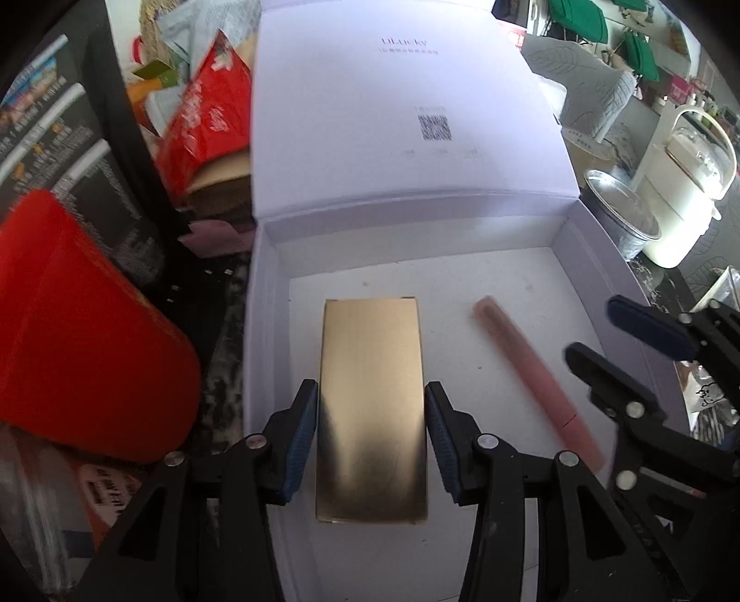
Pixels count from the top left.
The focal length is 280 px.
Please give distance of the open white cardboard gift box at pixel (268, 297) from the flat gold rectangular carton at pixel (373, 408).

~0.078 meters

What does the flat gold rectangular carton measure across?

~0.037 meters

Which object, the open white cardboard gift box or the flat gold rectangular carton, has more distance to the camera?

the open white cardboard gift box

